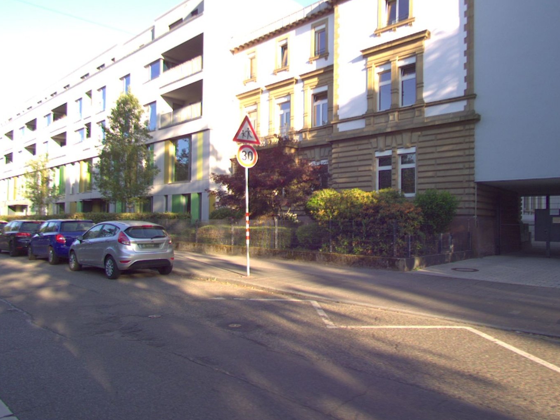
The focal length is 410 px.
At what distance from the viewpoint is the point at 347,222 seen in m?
13.0

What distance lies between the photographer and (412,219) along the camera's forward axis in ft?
39.3

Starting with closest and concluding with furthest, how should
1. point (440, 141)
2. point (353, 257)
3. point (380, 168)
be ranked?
1. point (353, 257)
2. point (440, 141)
3. point (380, 168)

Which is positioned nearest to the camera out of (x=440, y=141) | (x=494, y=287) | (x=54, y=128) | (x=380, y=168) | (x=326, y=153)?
(x=494, y=287)

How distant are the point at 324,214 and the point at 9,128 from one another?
58.4 metres

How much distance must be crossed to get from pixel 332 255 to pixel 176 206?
55.8 ft

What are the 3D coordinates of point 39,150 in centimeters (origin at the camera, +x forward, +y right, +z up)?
(4765, -2681, 654)

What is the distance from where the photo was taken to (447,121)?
622 inches

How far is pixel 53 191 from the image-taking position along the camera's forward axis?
1602 inches

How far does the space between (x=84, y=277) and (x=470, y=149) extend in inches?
542

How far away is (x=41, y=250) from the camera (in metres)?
14.5

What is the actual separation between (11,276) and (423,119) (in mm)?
14942

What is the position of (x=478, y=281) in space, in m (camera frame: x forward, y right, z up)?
(9.75, 4.83, -1.67)

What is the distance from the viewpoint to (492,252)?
53.5 feet

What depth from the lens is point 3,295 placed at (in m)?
8.24

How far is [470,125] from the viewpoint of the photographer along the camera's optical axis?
15.4m

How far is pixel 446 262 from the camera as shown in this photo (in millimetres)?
13254

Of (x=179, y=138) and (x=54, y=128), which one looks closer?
(x=179, y=138)

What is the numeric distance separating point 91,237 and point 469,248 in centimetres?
1273

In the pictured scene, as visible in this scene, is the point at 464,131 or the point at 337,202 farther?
the point at 464,131

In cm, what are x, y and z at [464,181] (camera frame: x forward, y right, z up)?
(1553, 714, 108)

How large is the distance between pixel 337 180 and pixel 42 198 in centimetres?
3169

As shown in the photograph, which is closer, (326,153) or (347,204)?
(347,204)
